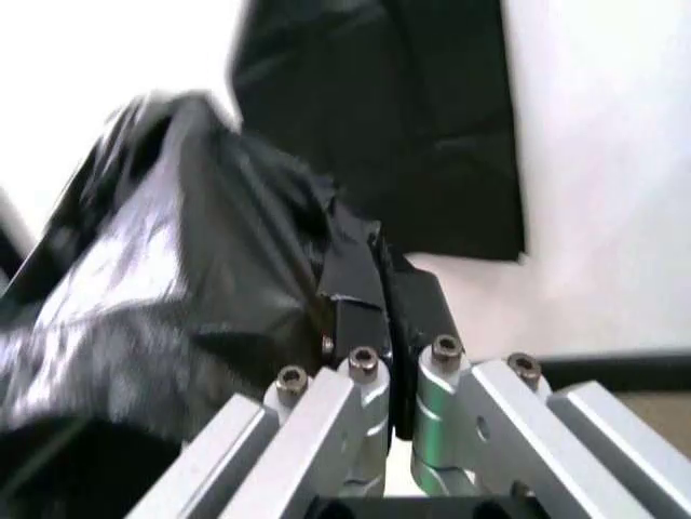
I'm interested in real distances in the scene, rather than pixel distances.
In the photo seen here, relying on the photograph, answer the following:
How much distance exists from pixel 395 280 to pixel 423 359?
0.105 feet

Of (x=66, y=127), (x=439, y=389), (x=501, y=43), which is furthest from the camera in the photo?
(x=66, y=127)

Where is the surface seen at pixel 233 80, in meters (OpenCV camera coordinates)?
(-0.126, -0.158, 0.408)

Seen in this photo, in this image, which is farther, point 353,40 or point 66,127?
point 66,127

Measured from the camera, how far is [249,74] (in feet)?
1.32

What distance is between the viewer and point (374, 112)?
0.39 metres

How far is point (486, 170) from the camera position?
369 mm

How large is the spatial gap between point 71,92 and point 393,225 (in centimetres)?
53.3

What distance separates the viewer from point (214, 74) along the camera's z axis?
1.536ft

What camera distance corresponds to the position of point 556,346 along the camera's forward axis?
0.48 meters

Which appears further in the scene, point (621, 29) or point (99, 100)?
point (99, 100)

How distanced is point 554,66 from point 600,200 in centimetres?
12.7

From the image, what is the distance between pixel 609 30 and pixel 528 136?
9.6cm

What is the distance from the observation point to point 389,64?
364 millimetres

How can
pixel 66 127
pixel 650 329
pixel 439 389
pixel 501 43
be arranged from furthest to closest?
pixel 66 127, pixel 650 329, pixel 501 43, pixel 439 389

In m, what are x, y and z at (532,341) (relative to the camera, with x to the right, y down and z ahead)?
(0.265, 0.082, 0.484)

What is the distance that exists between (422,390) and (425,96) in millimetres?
321

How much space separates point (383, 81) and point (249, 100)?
0.16 m

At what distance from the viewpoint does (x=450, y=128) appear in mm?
366

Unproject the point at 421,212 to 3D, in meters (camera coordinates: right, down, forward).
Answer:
(0.096, -0.045, 0.424)

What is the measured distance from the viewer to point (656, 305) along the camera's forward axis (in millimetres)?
416

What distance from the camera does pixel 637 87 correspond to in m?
0.34
